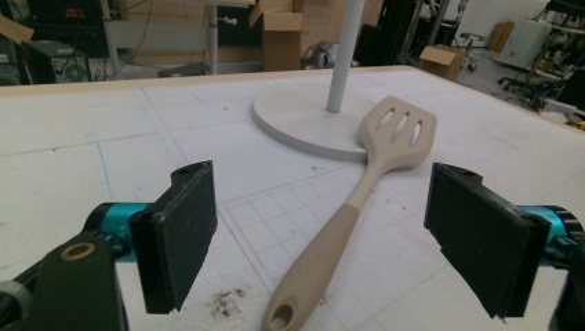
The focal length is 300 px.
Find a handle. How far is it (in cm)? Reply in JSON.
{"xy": [300, 293], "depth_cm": 16.7}
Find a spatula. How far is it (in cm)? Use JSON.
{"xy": [396, 126], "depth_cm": 33.6}
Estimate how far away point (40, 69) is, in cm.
143.3
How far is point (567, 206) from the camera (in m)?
0.298
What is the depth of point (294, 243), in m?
0.208
